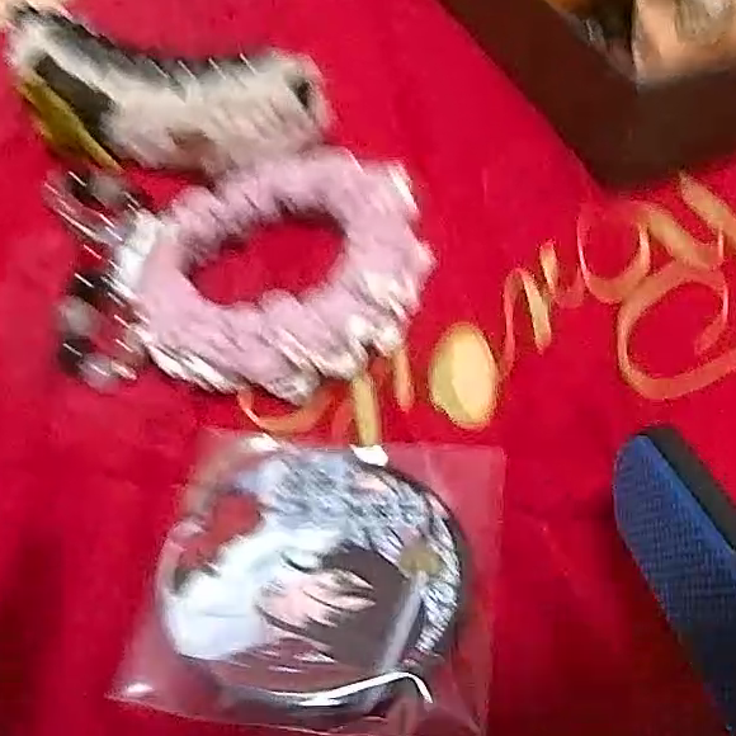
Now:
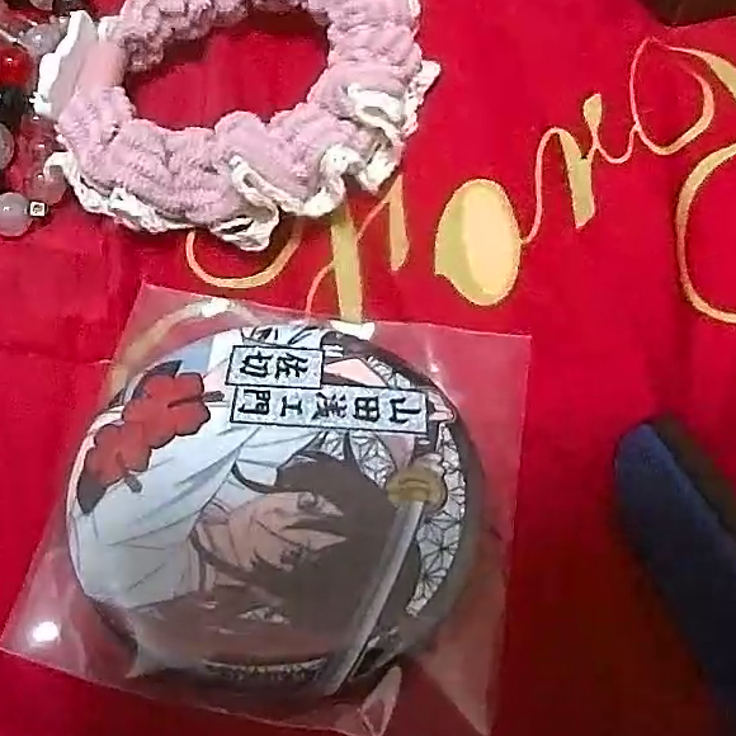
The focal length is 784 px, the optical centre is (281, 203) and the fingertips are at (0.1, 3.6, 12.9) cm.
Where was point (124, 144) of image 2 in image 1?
[191, 319]
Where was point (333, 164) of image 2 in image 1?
[353, 332]
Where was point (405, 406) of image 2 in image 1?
[410, 507]
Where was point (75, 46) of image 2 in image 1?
[145, 242]
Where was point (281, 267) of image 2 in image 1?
[316, 412]
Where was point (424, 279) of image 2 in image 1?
[423, 410]
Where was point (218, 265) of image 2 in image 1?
[268, 412]
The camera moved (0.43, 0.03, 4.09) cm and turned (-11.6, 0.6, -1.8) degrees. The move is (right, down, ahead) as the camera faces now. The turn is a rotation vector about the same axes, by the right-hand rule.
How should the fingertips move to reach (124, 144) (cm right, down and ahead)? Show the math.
Match in image 1: (191, 319)
Lens distortion: small
Corrected for the turn = (191, 319) rotated by (11.6, -0.6, 1.8) degrees = (182, 156)
Parallax in x = 182 - 124 = 58 px
Pixels from centre = 182 - 281 = -99 px
Depth = (focal length * move right - pixels from centre * move ahead) / parallax = (784 * 0.43 - (-99) * 4.09) / 58 = (337.12 - (-404.91)) / 58 = 742.03 / 58 = 12.8 cm
Right of the camera = (x - centre x) * depth / focal length = (124 - 281) * 12.8 / 784 = -2.6 cm
Down from the camera = (y - centre y) * depth / focal length = (144 - 203) * 12.8 / 784 = -1.0 cm
Offset = (right, down, depth) - fingertips = (-2.6, -1.0, 12.8) - (0.1, 3.6, 12.9) = (-2.7, -4.6, -0.1) cm
Between the fingers? no
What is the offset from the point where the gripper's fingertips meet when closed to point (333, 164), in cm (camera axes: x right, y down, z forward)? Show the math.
Match in image 1: (353, 332)
Lens distortion: too large to triangulate
Depth by eye ~ 12.2 cm
Right of the camera = (x - centre x) * depth / focal length = (333 - 281) * 12.2 / 784 = 0.8 cm
Down from the camera = (y - centre y) * depth / focal length = (164 - 203) * 12.2 / 784 = -0.6 cm
Offset = (right, down, depth) - fingertips = (0.8, -0.6, 12.2) - (0.1, 3.6, 12.9) = (0.7, -4.2, -0.7) cm
Between the fingers? no
